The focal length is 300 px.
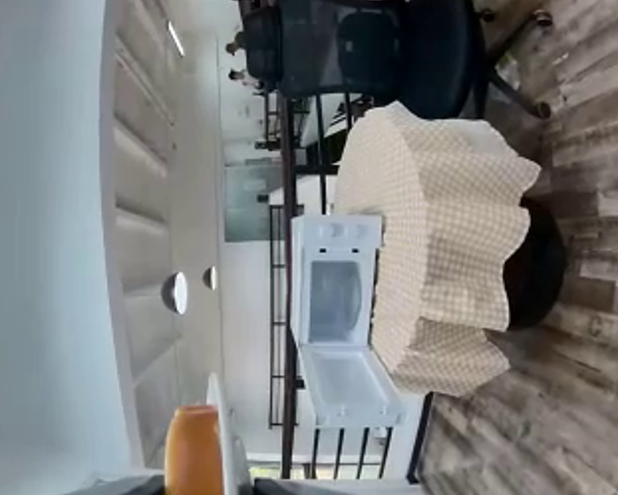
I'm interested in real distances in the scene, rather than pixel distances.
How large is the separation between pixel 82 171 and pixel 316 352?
1840 mm

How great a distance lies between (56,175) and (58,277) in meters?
0.711

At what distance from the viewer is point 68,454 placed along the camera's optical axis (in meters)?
1.458

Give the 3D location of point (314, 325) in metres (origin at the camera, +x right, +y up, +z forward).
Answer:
(0.027, -0.258, 1.019)

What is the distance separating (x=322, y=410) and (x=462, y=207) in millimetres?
605

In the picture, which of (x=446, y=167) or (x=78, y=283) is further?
(x=78, y=283)

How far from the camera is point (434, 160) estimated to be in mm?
787

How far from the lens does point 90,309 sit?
1.590 m

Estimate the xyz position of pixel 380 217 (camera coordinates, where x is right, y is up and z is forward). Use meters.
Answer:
(0.214, 0.091, 0.963)

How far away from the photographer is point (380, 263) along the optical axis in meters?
0.957

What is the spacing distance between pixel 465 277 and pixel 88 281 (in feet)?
6.508

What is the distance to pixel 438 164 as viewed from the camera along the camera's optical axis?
78.3 cm

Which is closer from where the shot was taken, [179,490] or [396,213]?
[179,490]

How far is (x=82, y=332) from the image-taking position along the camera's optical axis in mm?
1566

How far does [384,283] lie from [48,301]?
207.7cm

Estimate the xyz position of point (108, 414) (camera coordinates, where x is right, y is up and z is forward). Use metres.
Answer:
(-1.377, -1.142, 1.557)

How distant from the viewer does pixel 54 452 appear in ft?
4.694

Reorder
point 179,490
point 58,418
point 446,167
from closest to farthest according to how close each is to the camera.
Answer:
point 179,490, point 446,167, point 58,418

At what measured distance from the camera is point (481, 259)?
0.760 meters

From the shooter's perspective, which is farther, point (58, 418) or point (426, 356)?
point (58, 418)

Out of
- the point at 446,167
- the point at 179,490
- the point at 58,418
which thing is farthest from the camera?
the point at 58,418

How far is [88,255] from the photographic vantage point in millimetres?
1613

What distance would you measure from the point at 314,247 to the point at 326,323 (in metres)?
0.272
